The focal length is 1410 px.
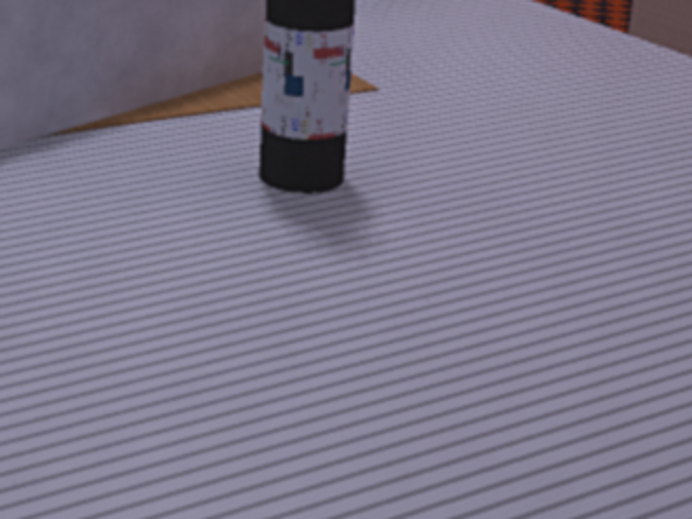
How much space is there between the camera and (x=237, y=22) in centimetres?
115.2

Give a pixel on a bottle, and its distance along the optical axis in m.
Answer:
(309, 36), 0.920 m

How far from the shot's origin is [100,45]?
104.2 centimetres

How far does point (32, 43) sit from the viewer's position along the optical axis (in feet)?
3.248

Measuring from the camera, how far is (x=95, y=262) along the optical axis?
0.850 m

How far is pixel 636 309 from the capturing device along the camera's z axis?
0.848 meters

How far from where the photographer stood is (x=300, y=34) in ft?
3.019

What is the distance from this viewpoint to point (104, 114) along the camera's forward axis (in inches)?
42.12
